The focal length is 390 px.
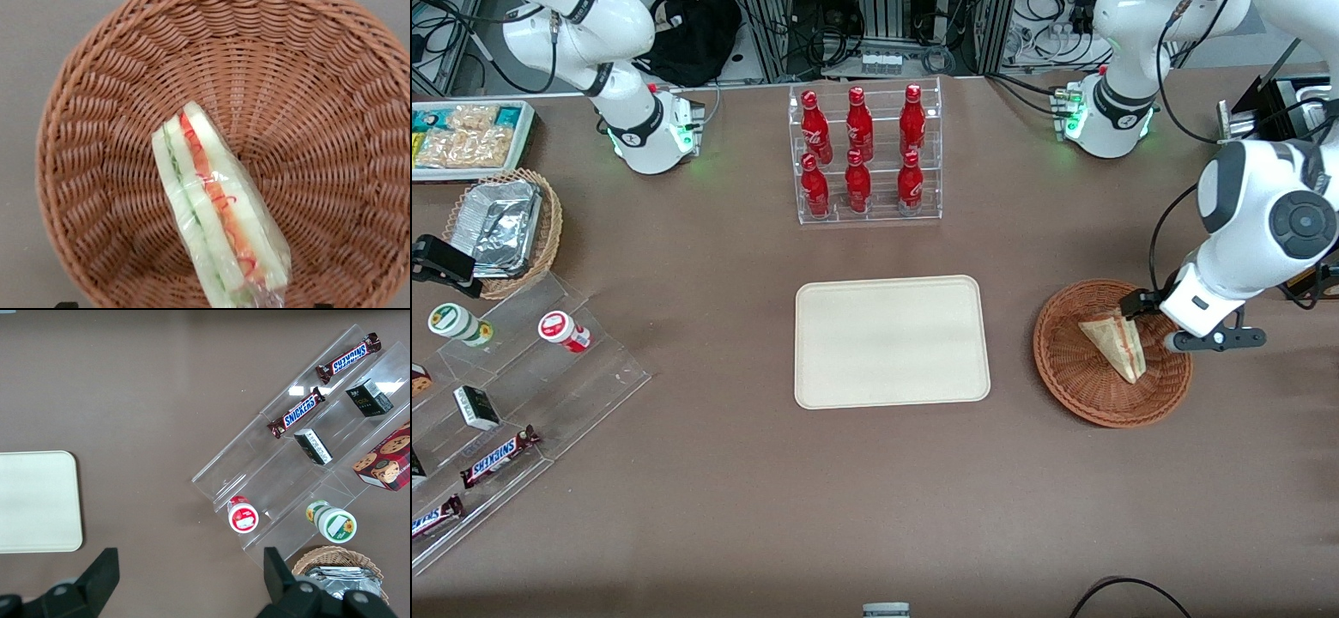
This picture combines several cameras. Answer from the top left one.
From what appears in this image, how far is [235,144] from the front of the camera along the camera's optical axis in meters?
0.315

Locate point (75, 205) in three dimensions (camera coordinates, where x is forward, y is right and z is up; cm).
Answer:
(30.8, -10.0, -4.0)

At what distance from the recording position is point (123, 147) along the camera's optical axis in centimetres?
32.4

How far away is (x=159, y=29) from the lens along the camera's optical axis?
0.284 metres

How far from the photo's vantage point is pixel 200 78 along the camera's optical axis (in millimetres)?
312

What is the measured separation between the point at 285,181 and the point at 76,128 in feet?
0.550

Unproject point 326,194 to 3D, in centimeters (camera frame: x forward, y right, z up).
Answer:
(32.2, 10.1, -3.4)

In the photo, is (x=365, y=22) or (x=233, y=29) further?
(x=233, y=29)

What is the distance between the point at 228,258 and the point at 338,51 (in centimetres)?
16.7

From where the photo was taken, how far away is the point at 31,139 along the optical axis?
343 mm

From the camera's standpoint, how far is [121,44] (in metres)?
0.280

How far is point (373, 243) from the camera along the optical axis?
12.09 inches

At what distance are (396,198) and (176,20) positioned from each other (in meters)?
0.211

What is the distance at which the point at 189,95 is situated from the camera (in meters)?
0.312

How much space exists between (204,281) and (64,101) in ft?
0.505

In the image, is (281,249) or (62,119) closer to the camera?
(281,249)

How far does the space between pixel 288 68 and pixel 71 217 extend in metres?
0.202

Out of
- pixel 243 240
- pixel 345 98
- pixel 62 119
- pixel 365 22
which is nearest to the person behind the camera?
pixel 243 240

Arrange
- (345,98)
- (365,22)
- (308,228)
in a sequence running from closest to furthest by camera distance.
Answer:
(365,22) < (345,98) < (308,228)

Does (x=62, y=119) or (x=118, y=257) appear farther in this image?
(x=118, y=257)

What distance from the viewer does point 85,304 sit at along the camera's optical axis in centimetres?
36.8

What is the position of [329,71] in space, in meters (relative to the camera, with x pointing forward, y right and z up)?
(0.305, 0.097, 0.063)

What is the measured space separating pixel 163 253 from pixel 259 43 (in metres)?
0.191
